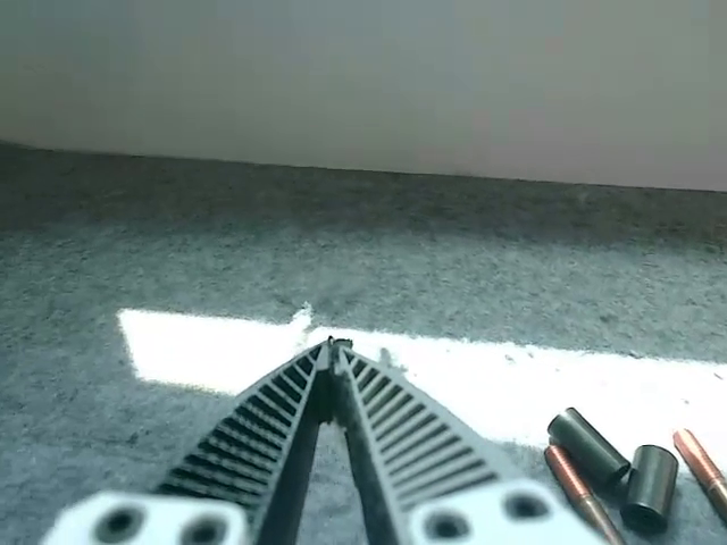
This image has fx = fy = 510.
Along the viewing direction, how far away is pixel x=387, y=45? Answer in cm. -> The depth is 40.0 cm.
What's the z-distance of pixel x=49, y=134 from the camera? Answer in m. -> 0.483 m, roughly.
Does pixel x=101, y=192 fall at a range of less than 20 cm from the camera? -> No.
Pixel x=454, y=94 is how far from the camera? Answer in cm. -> The camera is 41.6 cm from pixel x=454, y=94.
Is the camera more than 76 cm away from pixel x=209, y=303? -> No.
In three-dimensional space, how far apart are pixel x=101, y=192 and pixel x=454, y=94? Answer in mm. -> Estimated: 304 mm.
